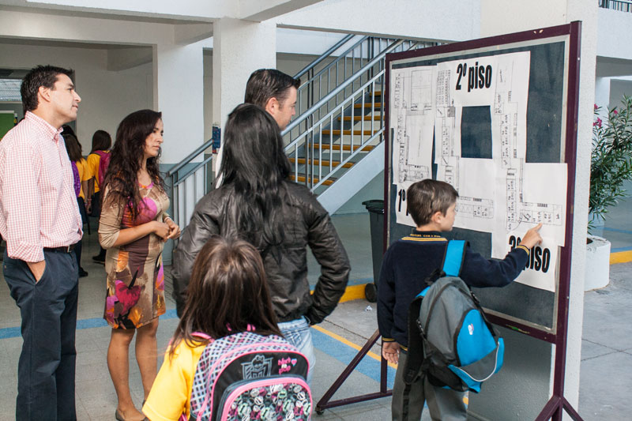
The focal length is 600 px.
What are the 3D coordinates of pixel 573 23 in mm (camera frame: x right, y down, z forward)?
(1048, -761, 2457)

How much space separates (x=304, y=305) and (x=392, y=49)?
763 cm

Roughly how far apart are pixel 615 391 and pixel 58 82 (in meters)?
3.87

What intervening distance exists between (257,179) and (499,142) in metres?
1.32

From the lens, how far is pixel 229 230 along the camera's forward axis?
2.05 metres

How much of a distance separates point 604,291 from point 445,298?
201 inches

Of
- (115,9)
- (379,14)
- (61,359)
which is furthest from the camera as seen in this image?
(379,14)

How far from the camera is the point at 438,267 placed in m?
2.61

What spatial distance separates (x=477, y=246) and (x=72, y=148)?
4.89 meters

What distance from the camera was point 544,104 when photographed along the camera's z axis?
2.58 metres

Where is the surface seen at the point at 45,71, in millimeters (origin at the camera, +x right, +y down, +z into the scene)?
(-1279, -657, 2857)

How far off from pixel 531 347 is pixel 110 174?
90.1 inches

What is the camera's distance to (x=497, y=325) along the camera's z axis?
2932 millimetres

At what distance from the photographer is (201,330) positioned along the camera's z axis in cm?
171

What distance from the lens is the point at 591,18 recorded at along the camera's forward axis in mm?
2775

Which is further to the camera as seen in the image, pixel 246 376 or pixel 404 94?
pixel 404 94

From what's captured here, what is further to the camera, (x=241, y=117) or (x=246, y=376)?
(x=241, y=117)

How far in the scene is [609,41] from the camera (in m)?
9.55

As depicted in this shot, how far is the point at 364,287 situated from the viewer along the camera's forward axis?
6.26m

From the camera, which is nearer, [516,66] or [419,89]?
[516,66]

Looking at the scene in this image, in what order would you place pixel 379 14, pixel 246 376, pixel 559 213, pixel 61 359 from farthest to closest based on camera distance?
pixel 379 14 > pixel 61 359 > pixel 559 213 > pixel 246 376

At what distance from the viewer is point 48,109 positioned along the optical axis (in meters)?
2.85

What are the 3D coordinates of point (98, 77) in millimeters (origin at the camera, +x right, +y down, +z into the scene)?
(-4379, -2686, 12164)
